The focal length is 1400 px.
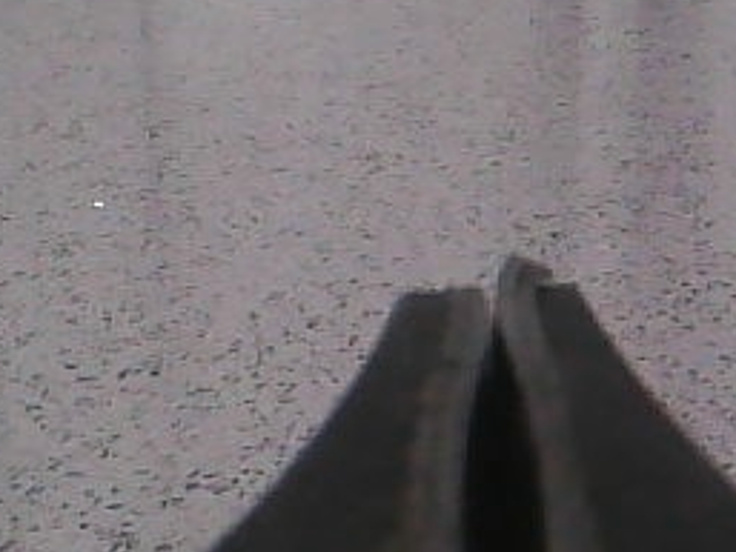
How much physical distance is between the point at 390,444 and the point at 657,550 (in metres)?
0.021

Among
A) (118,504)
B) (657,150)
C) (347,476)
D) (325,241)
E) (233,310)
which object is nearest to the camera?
(347,476)

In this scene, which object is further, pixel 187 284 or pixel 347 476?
pixel 187 284

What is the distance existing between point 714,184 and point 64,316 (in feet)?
0.585

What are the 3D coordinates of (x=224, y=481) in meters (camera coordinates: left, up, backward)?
(0.028, -0.040, -0.292)

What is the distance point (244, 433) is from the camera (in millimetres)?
306

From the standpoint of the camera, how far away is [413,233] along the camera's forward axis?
38.3 centimetres

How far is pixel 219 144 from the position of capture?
455 millimetres

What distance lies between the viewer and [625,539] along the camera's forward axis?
7.9 centimetres

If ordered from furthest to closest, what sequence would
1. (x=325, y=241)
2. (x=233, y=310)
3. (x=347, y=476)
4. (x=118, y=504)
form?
1. (x=325, y=241)
2. (x=233, y=310)
3. (x=118, y=504)
4. (x=347, y=476)

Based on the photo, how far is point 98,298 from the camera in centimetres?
36.7

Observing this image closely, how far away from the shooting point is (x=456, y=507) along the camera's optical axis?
0.289ft

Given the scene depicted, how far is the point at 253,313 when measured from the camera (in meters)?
0.353

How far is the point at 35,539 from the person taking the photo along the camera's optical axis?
283 mm

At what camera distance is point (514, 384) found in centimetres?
10.5

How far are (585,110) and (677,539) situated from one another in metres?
0.383

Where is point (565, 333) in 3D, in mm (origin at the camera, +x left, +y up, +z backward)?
(-15, -4, -109)

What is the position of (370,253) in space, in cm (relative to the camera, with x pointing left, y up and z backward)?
(-0.1, 0.6, -37.5)

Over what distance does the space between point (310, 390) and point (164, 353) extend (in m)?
0.041

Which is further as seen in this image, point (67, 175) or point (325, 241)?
point (67, 175)

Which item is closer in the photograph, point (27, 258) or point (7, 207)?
point (27, 258)

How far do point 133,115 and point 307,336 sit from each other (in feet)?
0.565

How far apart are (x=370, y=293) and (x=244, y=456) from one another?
70mm
